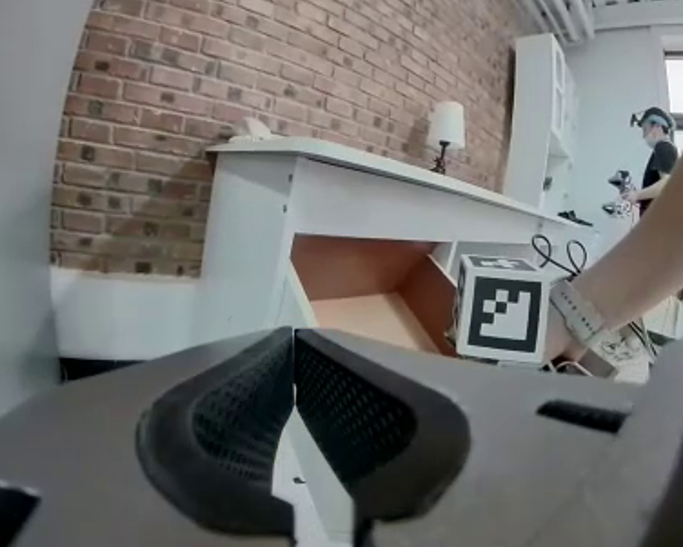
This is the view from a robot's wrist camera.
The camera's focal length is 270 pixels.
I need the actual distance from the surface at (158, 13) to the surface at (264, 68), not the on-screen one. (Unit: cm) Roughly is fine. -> approx. 34 cm
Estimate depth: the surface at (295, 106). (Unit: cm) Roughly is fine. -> approx. 72 cm
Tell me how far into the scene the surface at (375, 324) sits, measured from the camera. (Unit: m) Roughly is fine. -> approx. 0.46 m
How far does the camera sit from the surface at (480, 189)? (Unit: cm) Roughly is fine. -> approx. 35 cm
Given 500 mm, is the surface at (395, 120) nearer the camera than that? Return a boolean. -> false
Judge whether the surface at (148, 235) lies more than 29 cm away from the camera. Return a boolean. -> true
